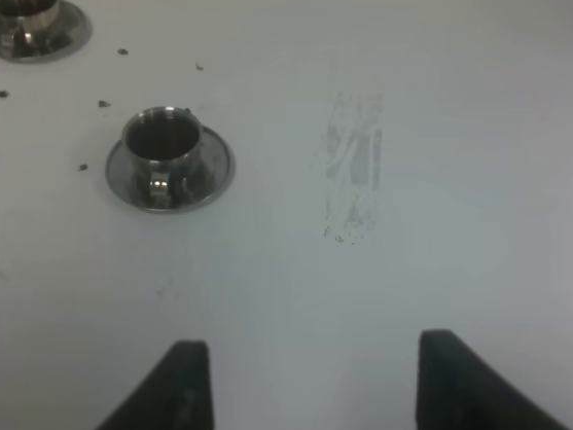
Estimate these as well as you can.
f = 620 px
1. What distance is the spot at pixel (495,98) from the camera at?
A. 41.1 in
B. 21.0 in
B
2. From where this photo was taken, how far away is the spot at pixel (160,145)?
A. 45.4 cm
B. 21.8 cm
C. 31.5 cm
A
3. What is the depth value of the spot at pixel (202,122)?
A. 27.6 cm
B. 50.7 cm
B
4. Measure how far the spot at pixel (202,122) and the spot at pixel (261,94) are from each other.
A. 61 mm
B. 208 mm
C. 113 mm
A
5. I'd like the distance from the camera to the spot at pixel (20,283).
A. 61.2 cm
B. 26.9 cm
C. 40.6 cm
C
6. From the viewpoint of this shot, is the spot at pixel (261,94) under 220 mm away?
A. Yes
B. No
B
